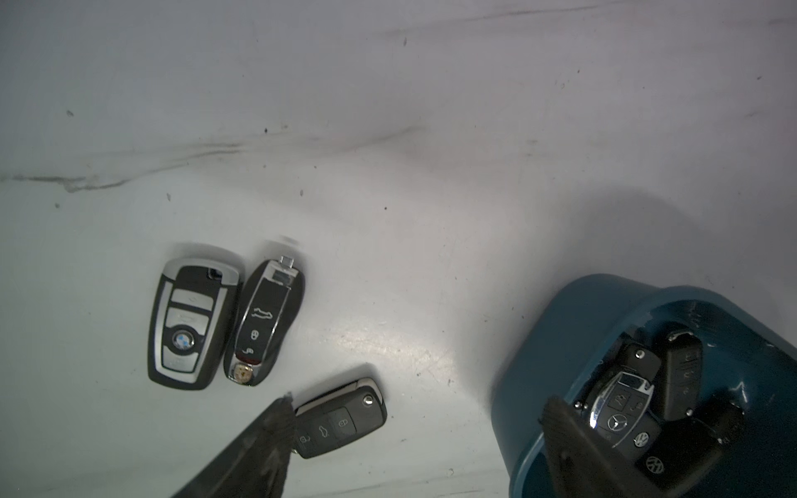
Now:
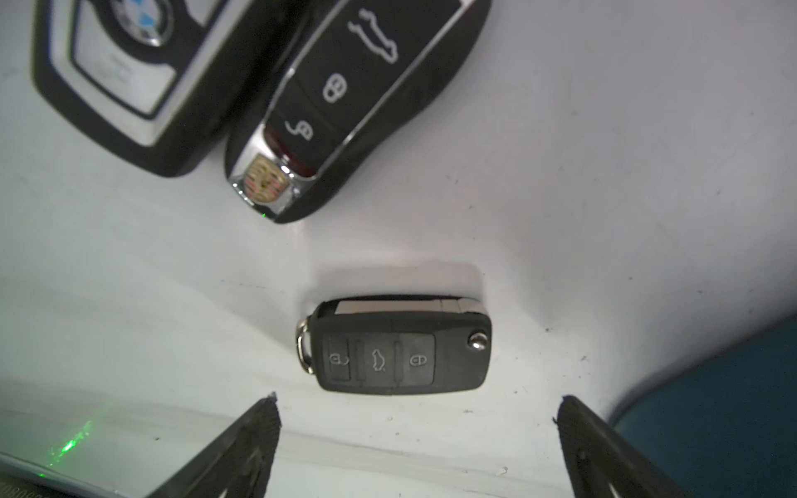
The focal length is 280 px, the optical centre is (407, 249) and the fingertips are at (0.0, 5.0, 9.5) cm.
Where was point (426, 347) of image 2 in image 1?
[344, 414]
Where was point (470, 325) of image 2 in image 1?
[361, 394]
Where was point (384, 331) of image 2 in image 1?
[320, 415]
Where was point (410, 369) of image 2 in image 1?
[341, 429]
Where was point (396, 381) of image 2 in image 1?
[337, 438]
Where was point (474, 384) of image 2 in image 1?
[379, 423]
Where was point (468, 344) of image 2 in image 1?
[364, 404]
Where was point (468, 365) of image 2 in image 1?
[369, 414]
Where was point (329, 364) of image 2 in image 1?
[301, 443]
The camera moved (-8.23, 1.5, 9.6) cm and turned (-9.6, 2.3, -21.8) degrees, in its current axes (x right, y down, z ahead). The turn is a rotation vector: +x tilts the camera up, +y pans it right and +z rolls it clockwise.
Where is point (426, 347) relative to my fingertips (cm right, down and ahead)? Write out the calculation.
Same point in image 1: (344, 414)
Lens distortion: small
Without the rotation = (344, 414) rotated by (9.6, -2.3, 21.8) degrees = (292, 325)
Shift in x = 292 − 426 = -134 px
Pixels from centre = 292 − 407 = -115 px
Depth = (focal length × move right − pixels from centre × move ahead) / shift = (280 × (-8.23) − (-115) × 9.6) / (-134) = (-2304.4 − (-1104)) / (-134) = -1200.4 / (-134) = 9.0 cm
Right of the camera = (x − centre x) × depth / focal length = (426 − 407) × 9.0 / 280 = 0.6 cm
Down from the camera = (y − centre y) × depth / focal length = (347 − 249) × 9.0 / 280 = 3.1 cm
Offset = (right, down, depth) − fingertips = (0.6, 3.1, 9.0) − (0.0, 5.0, 9.5) = (0.6, -1.9, -0.5) cm
Between the fingers? no
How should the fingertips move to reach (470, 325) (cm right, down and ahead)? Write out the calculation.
Same point in image 1: (361, 394)
Lens distortion: small
Without the rotation = (361, 394) rotated by (9.6, -2.3, 21.8) degrees = (313, 314)
Shift in x = 313 − 470 = -157 px
Pixels from centre = 313 − 407 = -94 px
Depth = (focal length × move right − pixels from centre × move ahead) / shift = (280 × (-8.23) − (-94) × 9.6) / (-157) = (-2304.4 − (-902.4)) / (-157) = -1402 / (-157) = 8.9 cm
Right of the camera = (x − centre x) × depth / focal length = (470 − 407) × 8.9 / 280 = 2.0 cm
Down from the camera = (y − centre y) × depth / focal length = (325 − 249) × 8.9 / 280 = 2.4 cm
Offset = (right, down, depth) − fingertips = (2.0, 2.4, 8.9) − (0.0, 5.0, 9.5) = (2.0, -2.6, -0.6) cm
Between the fingers? no
